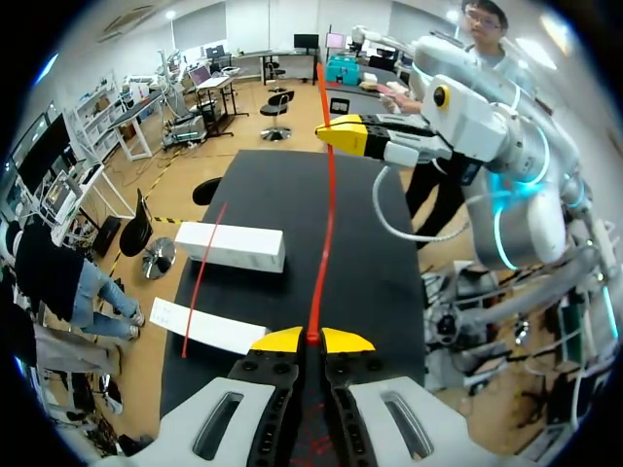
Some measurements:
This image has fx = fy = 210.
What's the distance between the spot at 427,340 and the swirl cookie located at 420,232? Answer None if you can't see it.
None

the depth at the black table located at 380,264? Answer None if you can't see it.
56 centimetres

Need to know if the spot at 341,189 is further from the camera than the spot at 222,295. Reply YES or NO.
YES

